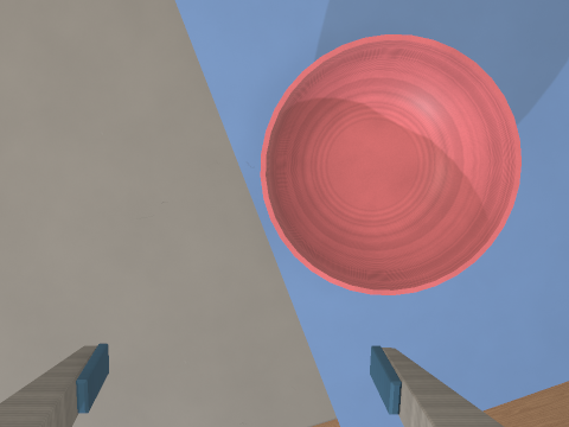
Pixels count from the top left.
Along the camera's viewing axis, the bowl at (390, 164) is 13.9 inches out.
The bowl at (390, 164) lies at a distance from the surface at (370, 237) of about 1.9 inches.
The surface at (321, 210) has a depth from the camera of 13.8 inches.
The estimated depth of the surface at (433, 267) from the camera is 12.9 inches.
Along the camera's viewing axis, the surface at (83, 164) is 13.8 inches out.
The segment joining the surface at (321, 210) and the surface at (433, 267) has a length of 3.0 inches.
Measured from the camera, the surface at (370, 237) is 13.9 inches away.
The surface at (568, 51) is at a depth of 13.9 inches.
